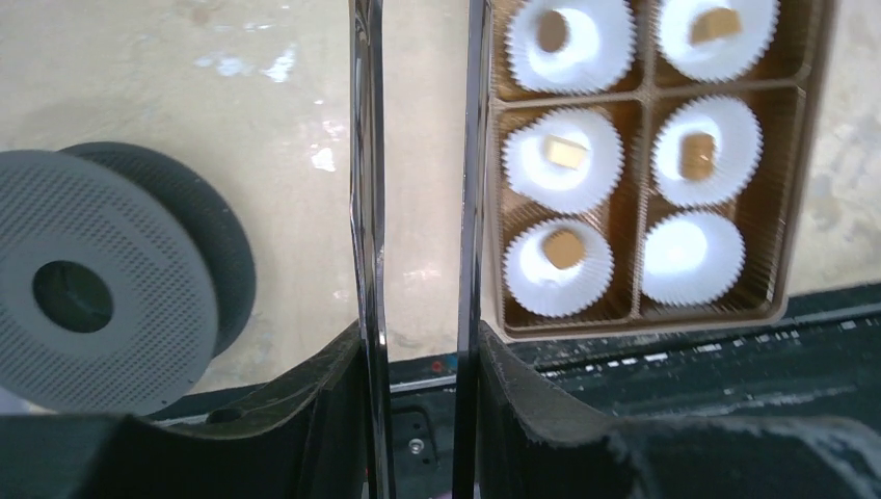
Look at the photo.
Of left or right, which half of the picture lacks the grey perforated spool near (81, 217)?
Right.
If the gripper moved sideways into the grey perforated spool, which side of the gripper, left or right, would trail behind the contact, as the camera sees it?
Right.
